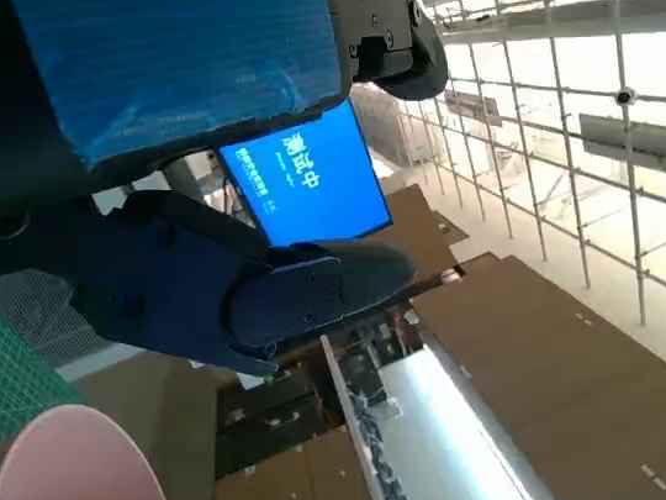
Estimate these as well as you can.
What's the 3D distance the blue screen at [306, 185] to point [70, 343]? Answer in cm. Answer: 80.0 centimeters
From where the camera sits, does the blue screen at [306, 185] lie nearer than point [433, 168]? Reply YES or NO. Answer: YES
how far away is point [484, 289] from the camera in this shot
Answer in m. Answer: 3.411 meters
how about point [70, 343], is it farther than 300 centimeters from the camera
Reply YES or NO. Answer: NO
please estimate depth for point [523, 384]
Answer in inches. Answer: 102.4 inches
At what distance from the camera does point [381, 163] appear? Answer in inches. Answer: 237.0 inches
